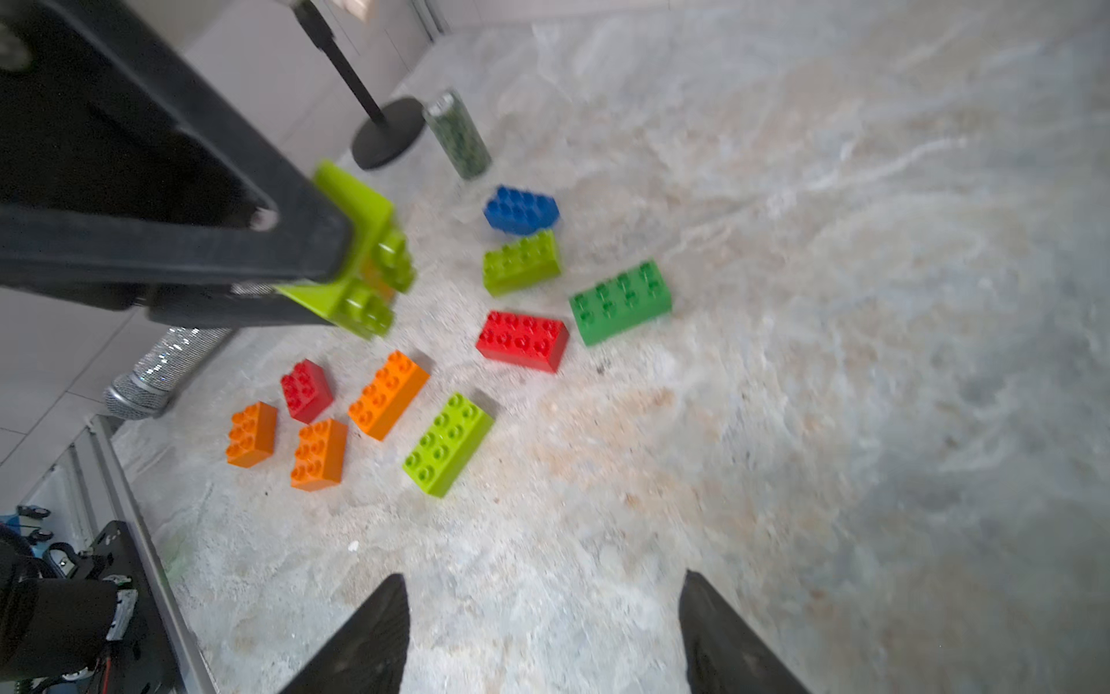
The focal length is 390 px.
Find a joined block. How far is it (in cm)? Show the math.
Location: (441, 454)
Endpoints: (427, 431), (467, 460)
Apparent span = √((467 - 427)² + (460 - 431)²) = 49 px
Physical span ≈ 3.6 cm
Distance from the camera = focal length · physical span / apparent span = 390 · 3.6 / 49 = 28.7 cm
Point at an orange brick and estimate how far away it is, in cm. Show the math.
Location: (376, 410)
Endpoints: (371, 383), (404, 409)
Apparent span = √((404 - 371)² + (409 - 383)²) = 42 px
Physical span ≈ 3.5 cm
Distance from the camera = focal length · physical span / apparent span = 390 · 3.5 / 42 = 32.5 cm
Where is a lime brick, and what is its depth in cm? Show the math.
Location: (518, 266)
Endpoints: (483, 277), (558, 250)
Apparent span = √((558 - 483)² + (277 - 250)²) = 80 px
Physical span ≈ 6.7 cm
Distance from the camera = focal length · physical span / apparent span = 390 · 6.7 / 80 = 32.7 cm
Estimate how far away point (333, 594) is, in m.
0.28
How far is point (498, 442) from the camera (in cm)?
28.6
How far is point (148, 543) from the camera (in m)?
0.38
